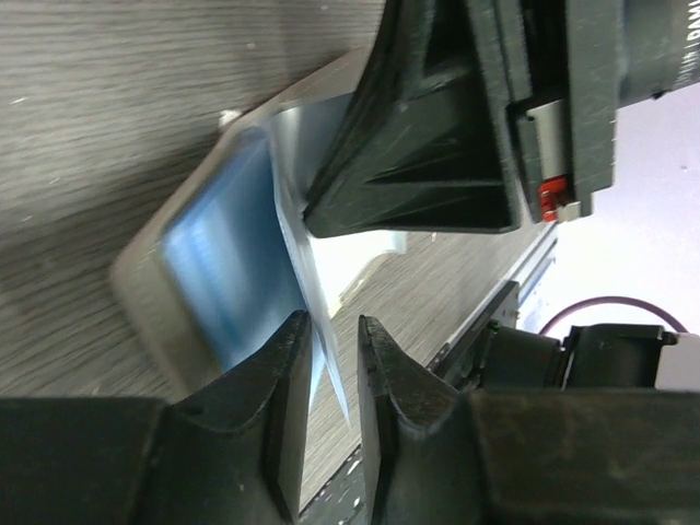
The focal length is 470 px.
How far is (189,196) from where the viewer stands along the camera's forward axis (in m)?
0.14

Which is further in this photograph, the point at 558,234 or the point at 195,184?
the point at 558,234

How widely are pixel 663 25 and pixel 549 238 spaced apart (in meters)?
0.54

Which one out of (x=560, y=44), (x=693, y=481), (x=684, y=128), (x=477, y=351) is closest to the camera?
(x=693, y=481)

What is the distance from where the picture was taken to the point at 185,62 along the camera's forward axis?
0.14 m

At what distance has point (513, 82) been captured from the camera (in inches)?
4.36

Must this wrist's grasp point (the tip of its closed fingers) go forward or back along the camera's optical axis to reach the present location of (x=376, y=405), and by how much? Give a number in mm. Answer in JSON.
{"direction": "back", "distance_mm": 68}

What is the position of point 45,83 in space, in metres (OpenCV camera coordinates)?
(-0.072, -0.042, 0.110)

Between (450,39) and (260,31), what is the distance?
0.08 metres

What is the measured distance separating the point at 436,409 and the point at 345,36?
0.17 m

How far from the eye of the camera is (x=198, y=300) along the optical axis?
5.86 inches

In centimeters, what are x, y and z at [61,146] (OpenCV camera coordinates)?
(-7.2, -2.9, 11.5)

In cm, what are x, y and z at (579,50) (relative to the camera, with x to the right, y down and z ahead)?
(4.8, -4.4, 9.9)

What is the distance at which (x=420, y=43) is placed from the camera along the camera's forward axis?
10.7cm

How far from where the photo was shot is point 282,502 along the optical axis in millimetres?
86

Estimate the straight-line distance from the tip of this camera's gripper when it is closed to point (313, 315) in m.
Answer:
0.05

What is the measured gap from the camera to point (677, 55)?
0.363 feet

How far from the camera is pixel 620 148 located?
57.0 centimetres

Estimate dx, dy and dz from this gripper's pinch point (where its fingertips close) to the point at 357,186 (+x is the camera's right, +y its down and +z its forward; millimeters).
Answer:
(8, -44, 10)

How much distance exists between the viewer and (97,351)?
132 millimetres

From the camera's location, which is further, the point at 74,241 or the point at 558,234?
the point at 558,234

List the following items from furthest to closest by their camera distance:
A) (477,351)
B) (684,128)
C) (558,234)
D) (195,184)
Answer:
(558,234)
(684,128)
(477,351)
(195,184)

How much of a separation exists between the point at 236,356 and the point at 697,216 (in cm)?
60.1

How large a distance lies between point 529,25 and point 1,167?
12.5cm

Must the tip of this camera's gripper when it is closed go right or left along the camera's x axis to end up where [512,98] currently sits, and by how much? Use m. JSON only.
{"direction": "right", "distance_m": 0.045}

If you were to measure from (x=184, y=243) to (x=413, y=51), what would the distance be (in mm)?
83

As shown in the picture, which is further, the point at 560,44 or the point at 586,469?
the point at 560,44
